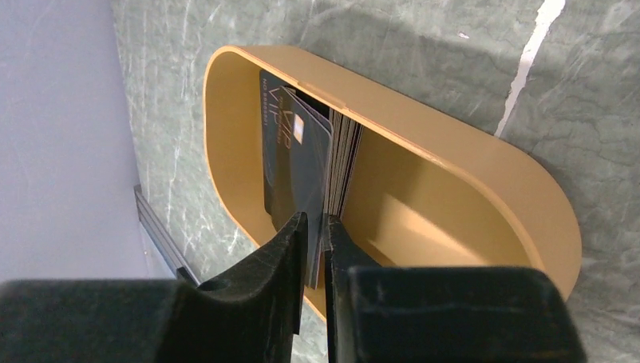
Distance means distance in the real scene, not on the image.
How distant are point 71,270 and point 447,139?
70.6 cm

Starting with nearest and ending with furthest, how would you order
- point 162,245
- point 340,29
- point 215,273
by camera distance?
1. point 340,29
2. point 215,273
3. point 162,245

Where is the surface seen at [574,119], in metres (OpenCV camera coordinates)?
(0.078, -0.019, 0.103)

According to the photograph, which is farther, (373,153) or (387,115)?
(373,153)

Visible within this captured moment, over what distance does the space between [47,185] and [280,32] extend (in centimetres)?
50.2

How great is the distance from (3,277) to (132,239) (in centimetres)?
18.0

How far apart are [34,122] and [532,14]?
0.577m

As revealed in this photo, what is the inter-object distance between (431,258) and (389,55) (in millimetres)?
93

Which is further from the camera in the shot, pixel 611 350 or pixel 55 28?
pixel 55 28

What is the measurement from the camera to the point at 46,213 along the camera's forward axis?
53.6 centimetres

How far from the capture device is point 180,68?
1.065 ft

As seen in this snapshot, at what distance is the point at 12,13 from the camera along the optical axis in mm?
403

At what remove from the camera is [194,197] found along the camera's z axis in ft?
1.300

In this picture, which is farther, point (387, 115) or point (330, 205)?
point (330, 205)

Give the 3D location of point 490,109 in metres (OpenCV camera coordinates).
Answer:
(0.061, -0.026, 0.122)

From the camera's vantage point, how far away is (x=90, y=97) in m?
0.494

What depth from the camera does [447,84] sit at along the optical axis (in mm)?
132

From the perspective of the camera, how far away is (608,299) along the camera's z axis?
11.0 centimetres

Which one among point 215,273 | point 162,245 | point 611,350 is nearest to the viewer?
point 611,350

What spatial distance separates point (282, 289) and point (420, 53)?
0.349ft

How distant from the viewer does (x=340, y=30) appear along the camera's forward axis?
0.165 meters

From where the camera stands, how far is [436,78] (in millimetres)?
134

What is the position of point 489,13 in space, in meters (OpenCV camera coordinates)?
(0.057, -0.057, 0.113)
